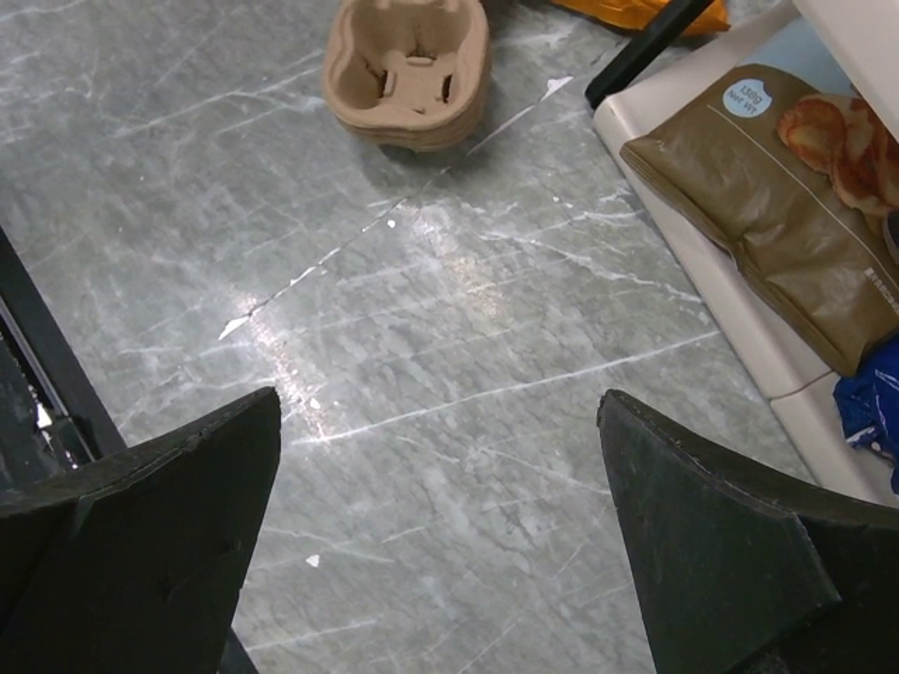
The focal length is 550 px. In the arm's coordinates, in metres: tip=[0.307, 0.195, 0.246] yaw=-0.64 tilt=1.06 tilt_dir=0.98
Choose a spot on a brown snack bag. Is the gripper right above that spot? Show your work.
Brown snack bag: pixel (781, 167)
Where the gripper would land: (490, 422)
Error right in the image ≈ 0.176 m
Error up in the image ≈ 0.144 m
Image right, in the arm's axes = (cos(yaw), sin(yaw)) = (cos(-0.64), sin(-0.64)) = (0.802, -0.597)
Image up, in the arm's axes = (-sin(yaw), cos(yaw)) = (0.597, 0.802)
Move = error right × image right + error up × image up = 0.176 × (0.802, -0.597) + 0.144 × (0.597, 0.802) = (0.227, 0.010) m
Target = tip + move = (0.307, 0.195) + (0.227, 0.010) = (0.534, 0.205) m
Distance to move = √(0.227² + 0.010²) = 0.227 m
Lined up (within 0.02 m)? 0.227 ≥ 0.02, so no
